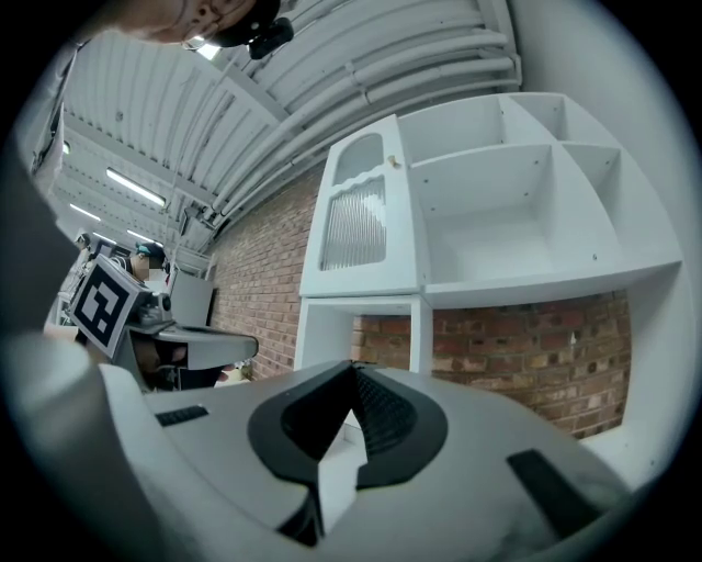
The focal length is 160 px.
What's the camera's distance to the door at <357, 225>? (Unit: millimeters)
Its depth is about 398 mm.

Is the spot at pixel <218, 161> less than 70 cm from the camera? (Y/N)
N

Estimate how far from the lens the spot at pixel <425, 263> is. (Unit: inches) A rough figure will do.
Somewhere near 14 in.

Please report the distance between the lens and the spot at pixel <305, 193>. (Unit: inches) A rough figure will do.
The camera is 49 in from the spot at pixel <305, 193>.

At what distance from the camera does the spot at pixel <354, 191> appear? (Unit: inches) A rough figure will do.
The depth is 18 in.

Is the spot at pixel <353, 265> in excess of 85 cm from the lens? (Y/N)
N

